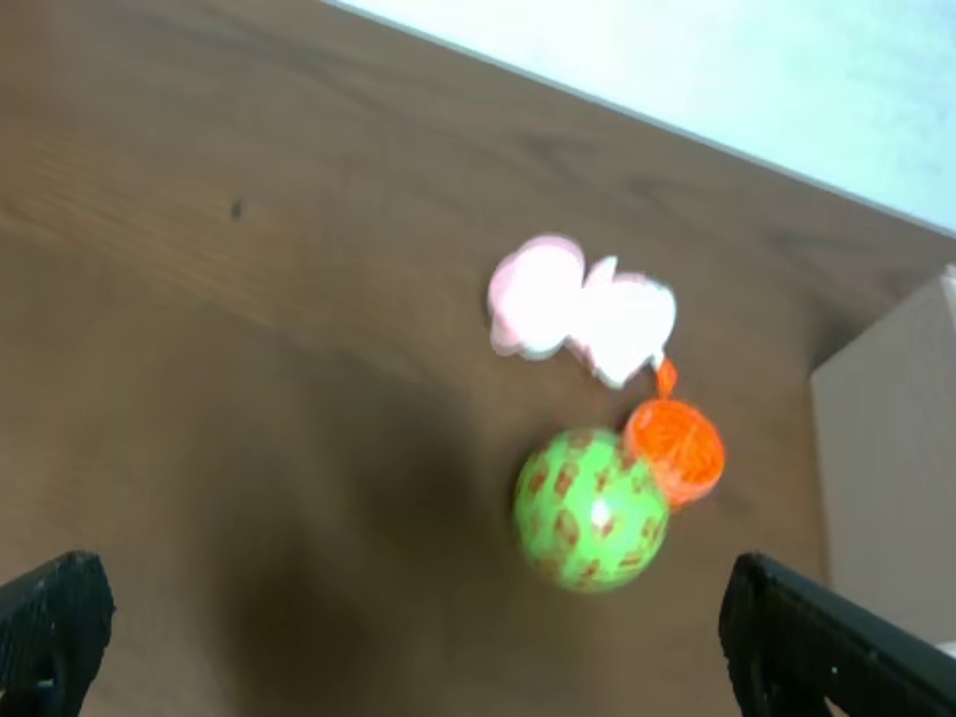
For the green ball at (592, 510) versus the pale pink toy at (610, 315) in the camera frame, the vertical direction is down.
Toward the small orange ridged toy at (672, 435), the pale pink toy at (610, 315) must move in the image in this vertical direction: down.
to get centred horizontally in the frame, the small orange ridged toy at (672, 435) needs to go left.
